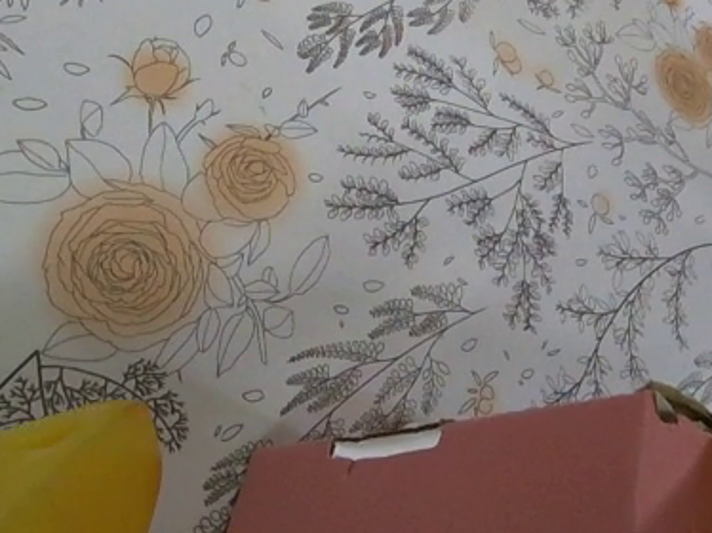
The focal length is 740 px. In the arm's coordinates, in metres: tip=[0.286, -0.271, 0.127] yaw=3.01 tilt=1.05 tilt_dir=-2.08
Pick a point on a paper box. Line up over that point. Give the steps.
Paper box: at (581, 507)
Where the gripper would land: (210, 488)
Offset right in the picture: about 0.011 m
Offset up in the picture: about -0.010 m
Picture right, in the arm's axes = (cos(yaw), sin(yaw)) = (cos(3.01), sin(3.01)) = (-0.991, 0.131)
Picture up, in the arm's axes = (-sin(yaw), cos(yaw)) = (-0.131, -0.991)
Move = offset right * picture right + offset up * picture up = 0.011 * (-0.991, 0.131) + (-0.010) * (-0.131, -0.991) = (-0.010, 0.011) m
Target = tip + move = (0.286, -0.271) + (-0.010, 0.011) = (0.276, -0.260) m
Distance to move = sqrt((-0.010)^2 + 0.011^2) = 0.015 m
Lined up before moving (within 0.02 m)? 0.015 < 0.02, so yes
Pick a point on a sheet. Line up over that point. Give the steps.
Sheet: at (356, 65)
Where the gripper would land: (210, 488)
Offset right in the picture: about 0.030 m
Offset up in the picture: about 0.130 m
Picture right, in the arm's axes = (cos(yaw), sin(yaw)) = (cos(3.01), sin(3.01)) = (-0.991, 0.131)
Picture up, in the arm's axes = (-sin(yaw), cos(yaw)) = (-0.131, -0.991)
Move = offset right * picture right + offset up * picture up = 0.030 * (-0.991, 0.131) + 0.130 * (-0.131, -0.991) = (-0.047, -0.125) m
Target = tip + move = (0.286, -0.271) + (-0.047, -0.125) = (0.239, -0.396) m
Distance to move = sqrt((-0.047)^2 + (-0.125)^2) = 0.134 m
Lined up before moving (within 0.02 m)? 0.134 >= 0.02, so no
